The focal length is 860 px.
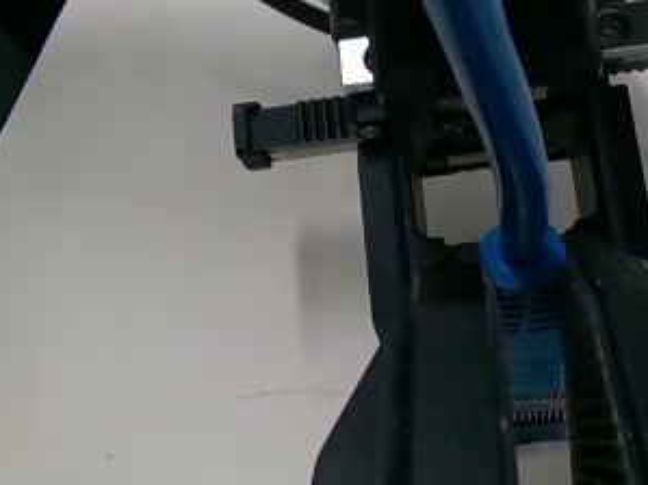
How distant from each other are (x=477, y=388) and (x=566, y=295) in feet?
0.059

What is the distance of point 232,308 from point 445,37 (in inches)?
5.76

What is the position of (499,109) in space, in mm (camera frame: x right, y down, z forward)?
(15, -12, 73)

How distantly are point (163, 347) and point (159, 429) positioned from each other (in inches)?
0.86

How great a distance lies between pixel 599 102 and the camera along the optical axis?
0.132 m

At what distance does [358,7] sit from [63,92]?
0.571 feet

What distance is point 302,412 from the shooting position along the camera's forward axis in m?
0.183

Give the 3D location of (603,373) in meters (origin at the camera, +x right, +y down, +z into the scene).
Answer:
(0.023, 0.011, 0.069)

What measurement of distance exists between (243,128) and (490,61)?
104 mm

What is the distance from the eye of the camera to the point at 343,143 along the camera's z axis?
162 mm

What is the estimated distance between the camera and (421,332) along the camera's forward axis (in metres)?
0.074

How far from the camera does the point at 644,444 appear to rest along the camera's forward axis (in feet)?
0.204

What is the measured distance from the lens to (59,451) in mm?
190

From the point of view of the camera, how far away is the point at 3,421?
19.9 centimetres

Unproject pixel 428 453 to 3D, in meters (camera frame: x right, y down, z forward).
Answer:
(0.008, 0.016, 0.065)

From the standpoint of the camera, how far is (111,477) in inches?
7.19

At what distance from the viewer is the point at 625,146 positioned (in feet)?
0.430
